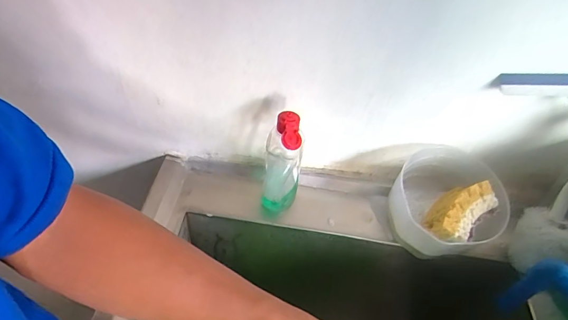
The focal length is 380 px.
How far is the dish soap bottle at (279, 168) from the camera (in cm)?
49.7
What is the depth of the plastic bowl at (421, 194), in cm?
52.6
